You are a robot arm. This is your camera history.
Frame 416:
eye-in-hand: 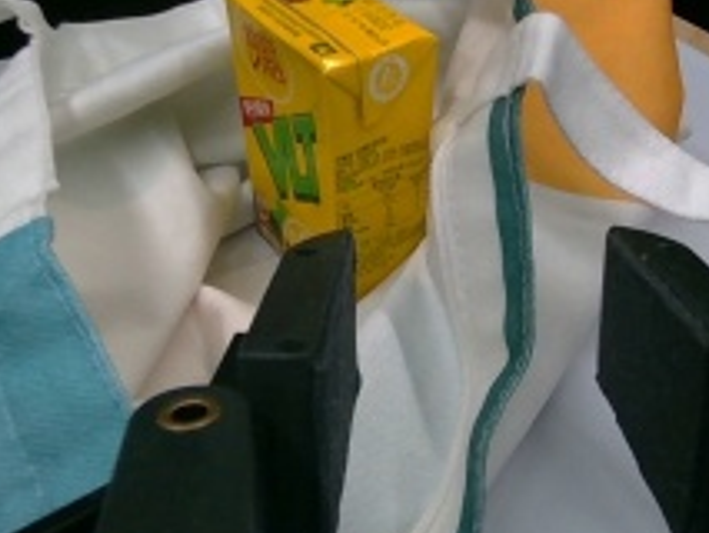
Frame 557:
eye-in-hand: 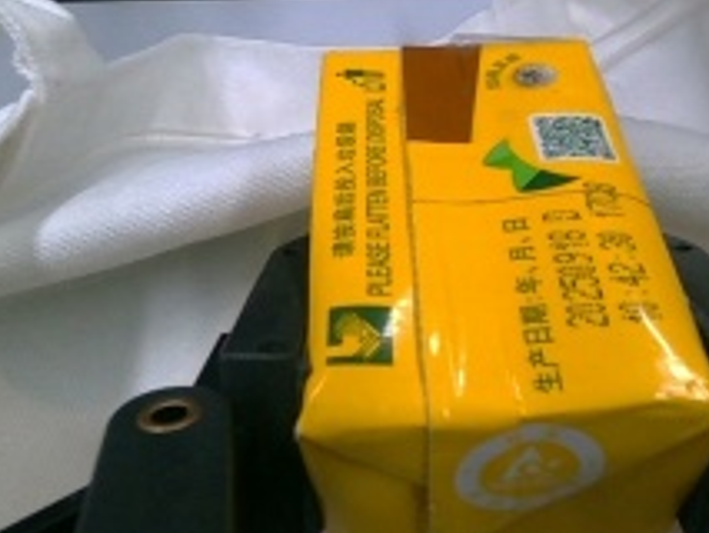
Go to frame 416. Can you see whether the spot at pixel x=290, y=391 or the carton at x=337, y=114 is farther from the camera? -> The carton at x=337, y=114
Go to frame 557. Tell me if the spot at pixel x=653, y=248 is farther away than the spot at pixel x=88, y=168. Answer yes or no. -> No
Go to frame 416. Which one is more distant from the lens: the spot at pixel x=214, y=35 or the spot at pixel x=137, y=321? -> The spot at pixel x=214, y=35
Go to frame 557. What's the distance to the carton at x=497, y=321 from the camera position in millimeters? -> Roughly 64 millimeters
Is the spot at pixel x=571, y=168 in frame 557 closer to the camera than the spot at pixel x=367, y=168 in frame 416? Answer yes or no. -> Yes
